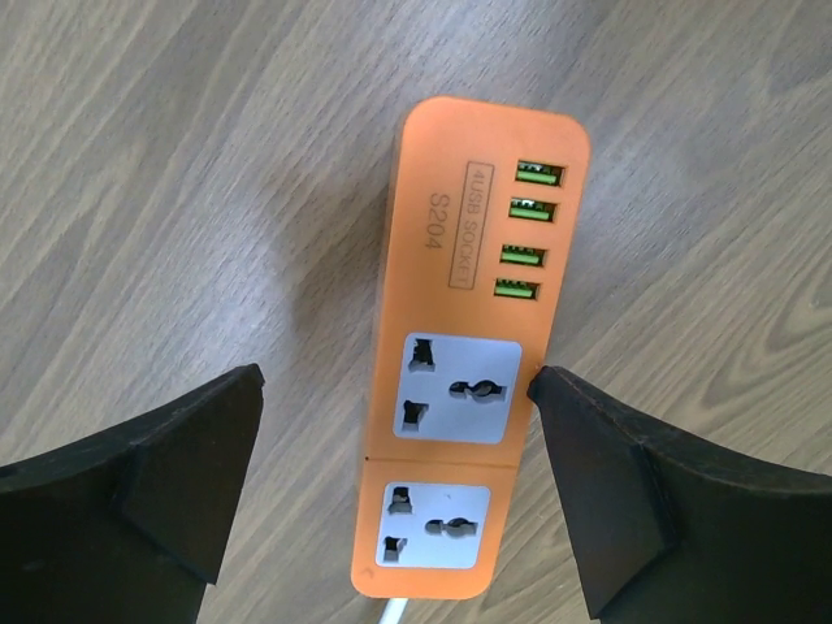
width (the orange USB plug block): 2 inches.
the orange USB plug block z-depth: 5 inches.
